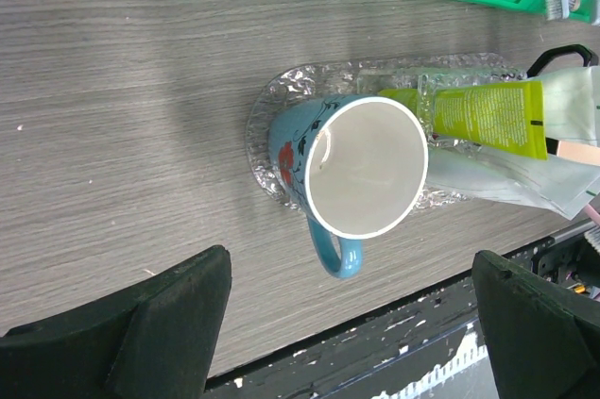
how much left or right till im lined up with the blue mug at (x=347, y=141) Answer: Roughly 5 mm to the left.
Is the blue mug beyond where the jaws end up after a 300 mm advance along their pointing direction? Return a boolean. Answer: False
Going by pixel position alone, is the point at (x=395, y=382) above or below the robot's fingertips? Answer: The point at (x=395, y=382) appears below the robot's fingertips in the photo.
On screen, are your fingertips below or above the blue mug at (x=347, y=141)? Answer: The fingertips appear below the blue mug at (x=347, y=141) in the image.
